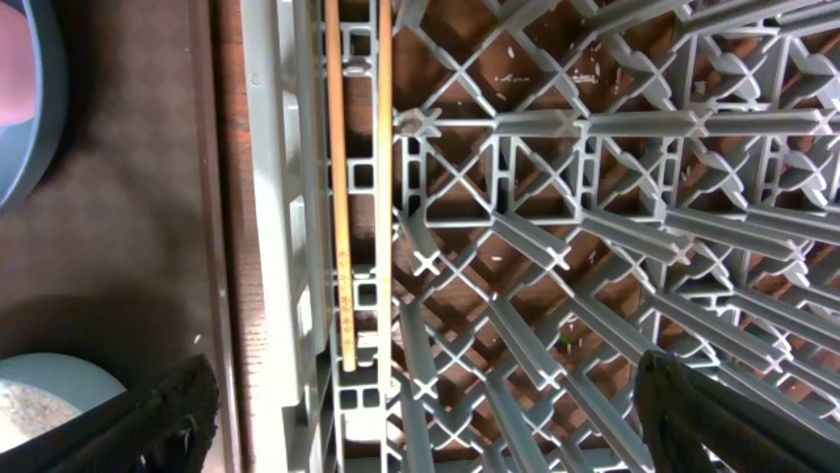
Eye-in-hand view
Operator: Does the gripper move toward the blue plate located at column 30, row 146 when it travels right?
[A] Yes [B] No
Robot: B
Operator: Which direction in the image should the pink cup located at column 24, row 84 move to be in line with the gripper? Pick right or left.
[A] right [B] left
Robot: A
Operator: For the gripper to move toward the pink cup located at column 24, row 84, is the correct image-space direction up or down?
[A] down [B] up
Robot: B
